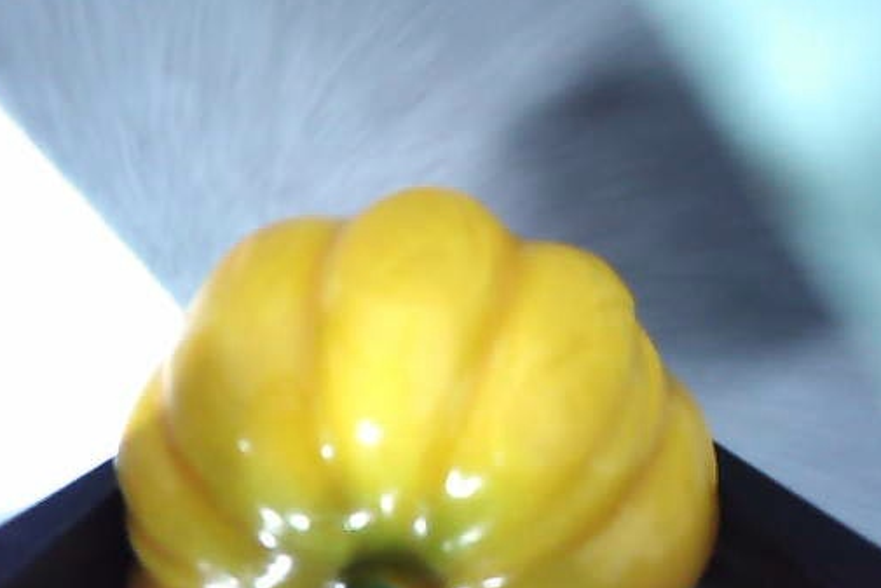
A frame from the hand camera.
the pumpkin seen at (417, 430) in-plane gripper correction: 0 millimetres to the left / 30 millimetres up
